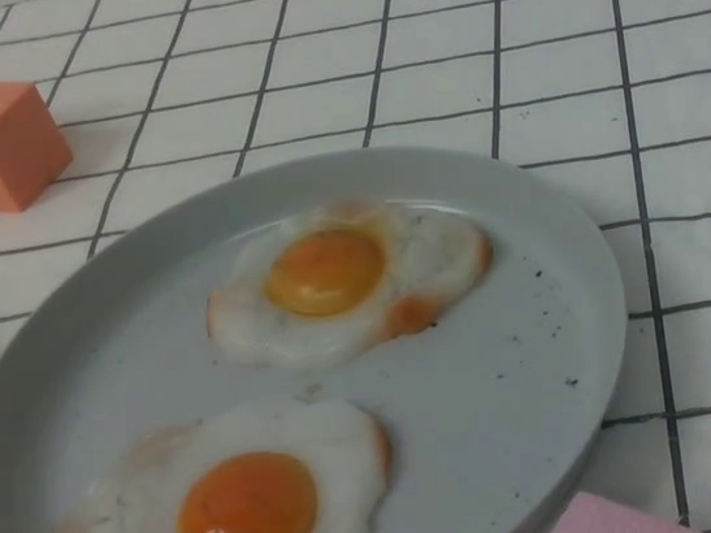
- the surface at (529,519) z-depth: 11 inches.
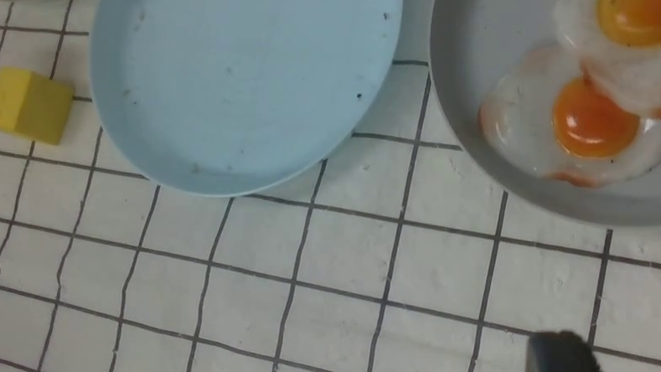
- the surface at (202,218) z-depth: 17 inches.
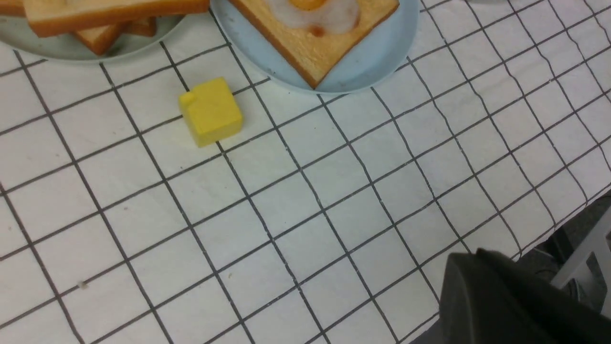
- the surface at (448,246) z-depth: 15 inches.
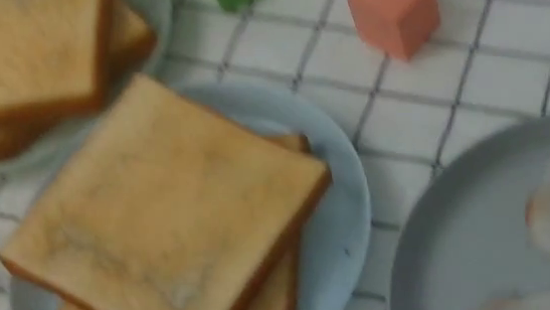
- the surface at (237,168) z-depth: 18 inches.
